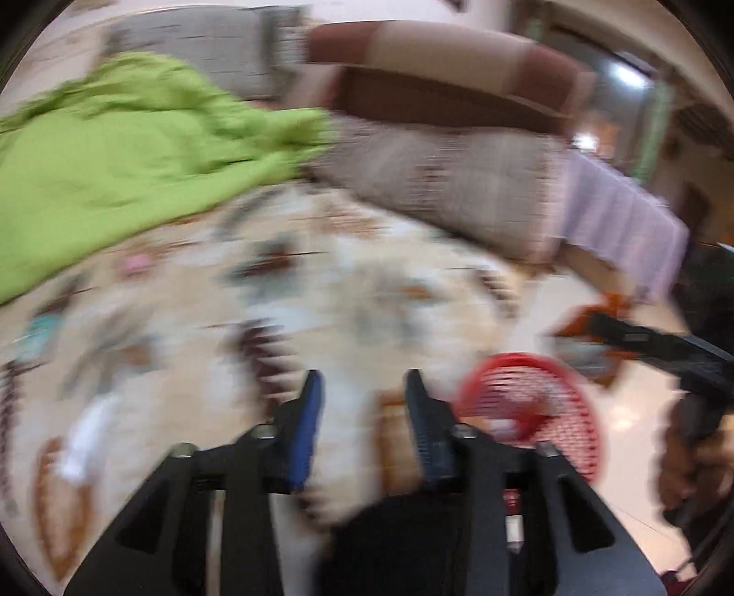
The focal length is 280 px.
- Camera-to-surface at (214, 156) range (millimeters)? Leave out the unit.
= 493
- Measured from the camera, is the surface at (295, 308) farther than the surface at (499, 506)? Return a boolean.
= true
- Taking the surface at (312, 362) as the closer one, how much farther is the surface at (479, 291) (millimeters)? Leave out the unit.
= 137
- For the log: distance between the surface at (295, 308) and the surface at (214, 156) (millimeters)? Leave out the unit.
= 452
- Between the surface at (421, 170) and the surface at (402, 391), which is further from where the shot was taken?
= surface at (421, 170)
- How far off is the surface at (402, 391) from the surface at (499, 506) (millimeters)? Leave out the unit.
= 221
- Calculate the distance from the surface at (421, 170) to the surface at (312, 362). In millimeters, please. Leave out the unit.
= 469
